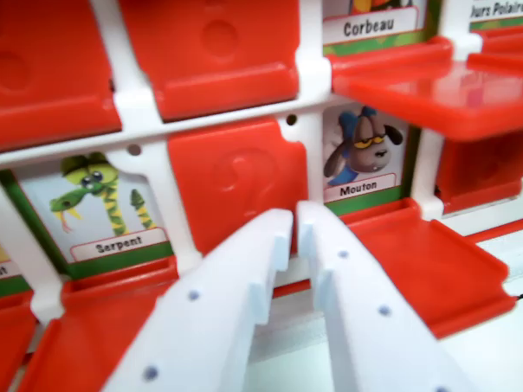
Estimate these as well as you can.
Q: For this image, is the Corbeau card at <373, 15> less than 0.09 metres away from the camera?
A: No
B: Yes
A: B
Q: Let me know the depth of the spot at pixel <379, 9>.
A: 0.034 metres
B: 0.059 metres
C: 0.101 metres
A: B
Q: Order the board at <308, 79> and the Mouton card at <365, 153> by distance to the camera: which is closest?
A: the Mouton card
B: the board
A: B
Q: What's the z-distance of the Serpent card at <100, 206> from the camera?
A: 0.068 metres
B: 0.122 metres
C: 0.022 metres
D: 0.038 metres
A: A
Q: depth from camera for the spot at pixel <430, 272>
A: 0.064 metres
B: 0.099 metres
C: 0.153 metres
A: A
